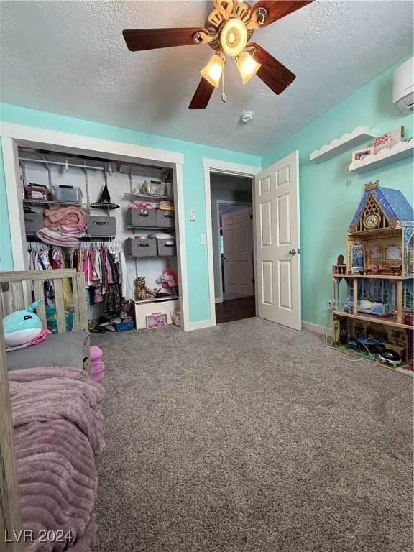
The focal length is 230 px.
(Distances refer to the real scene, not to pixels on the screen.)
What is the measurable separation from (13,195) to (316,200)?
2897mm

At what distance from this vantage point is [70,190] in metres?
2.65

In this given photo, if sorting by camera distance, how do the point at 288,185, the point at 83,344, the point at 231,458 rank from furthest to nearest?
the point at 288,185 → the point at 83,344 → the point at 231,458

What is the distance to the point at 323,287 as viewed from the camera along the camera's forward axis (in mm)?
2375

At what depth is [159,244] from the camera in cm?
292

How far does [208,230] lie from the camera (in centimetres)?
285

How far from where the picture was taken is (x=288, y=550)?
63 centimetres

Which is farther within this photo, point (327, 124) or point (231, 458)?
point (327, 124)

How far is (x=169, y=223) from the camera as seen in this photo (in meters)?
2.95

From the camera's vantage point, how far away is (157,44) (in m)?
1.19

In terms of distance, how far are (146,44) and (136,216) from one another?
178cm

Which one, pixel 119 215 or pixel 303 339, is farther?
pixel 119 215

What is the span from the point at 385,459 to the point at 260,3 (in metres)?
2.07

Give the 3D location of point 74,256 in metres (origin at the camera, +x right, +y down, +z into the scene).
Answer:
(-1.56, -0.23, 2.68)

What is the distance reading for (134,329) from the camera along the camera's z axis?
9.38ft

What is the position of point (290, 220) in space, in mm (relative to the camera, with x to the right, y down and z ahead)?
(911, -611, 2490)

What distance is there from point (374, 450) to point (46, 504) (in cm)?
116

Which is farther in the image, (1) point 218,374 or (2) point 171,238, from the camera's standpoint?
(2) point 171,238

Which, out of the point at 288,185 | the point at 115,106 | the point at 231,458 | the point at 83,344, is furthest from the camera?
the point at 288,185

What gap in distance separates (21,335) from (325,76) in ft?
8.86

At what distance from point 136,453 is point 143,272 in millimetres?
2512

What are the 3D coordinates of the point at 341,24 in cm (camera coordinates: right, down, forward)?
(83, -154, 140)

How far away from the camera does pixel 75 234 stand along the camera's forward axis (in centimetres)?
260
